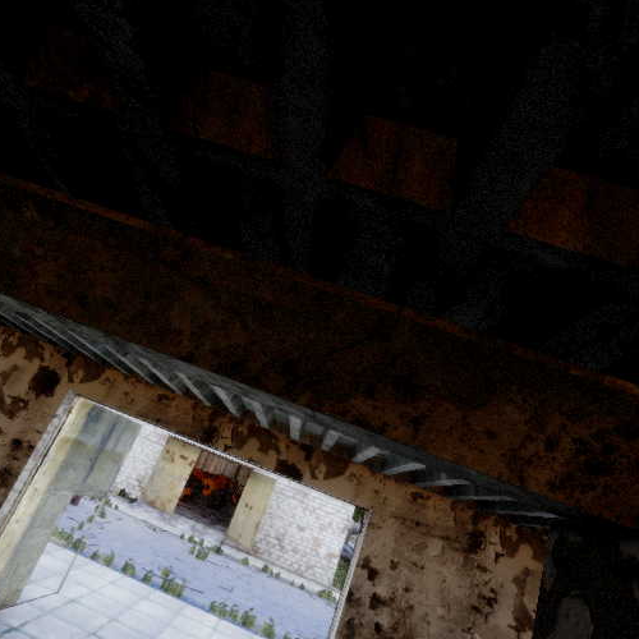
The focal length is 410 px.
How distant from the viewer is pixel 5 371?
689cm

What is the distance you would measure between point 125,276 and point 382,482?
605 cm

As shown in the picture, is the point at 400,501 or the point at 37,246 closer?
the point at 37,246

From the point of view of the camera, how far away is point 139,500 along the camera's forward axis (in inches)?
888

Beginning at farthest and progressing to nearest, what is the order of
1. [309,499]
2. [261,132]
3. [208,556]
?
[309,499]
[208,556]
[261,132]

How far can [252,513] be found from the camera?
21750mm

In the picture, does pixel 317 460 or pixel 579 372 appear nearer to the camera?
pixel 579 372

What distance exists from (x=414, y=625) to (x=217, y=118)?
7.02m

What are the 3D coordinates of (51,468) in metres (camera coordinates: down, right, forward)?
(2.69, -4.83, 6.85)

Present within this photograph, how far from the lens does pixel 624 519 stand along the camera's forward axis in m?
1.35

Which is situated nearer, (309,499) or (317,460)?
(317,460)

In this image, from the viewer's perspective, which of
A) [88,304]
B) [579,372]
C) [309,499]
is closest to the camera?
[579,372]

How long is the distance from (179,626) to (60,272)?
431 inches

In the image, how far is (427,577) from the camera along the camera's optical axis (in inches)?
238

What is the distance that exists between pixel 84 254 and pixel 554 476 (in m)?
1.85

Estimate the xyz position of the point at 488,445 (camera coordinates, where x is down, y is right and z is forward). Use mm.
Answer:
(431, 568, 1393)

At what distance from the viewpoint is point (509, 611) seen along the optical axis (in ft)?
19.5

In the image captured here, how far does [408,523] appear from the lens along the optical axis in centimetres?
633

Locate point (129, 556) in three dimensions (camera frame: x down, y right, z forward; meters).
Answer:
(8.01, -6.41, 12.76)

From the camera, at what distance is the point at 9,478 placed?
6.17m

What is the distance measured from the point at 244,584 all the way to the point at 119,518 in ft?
22.1

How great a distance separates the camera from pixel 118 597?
30.4ft

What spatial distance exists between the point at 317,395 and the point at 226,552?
73.0 feet
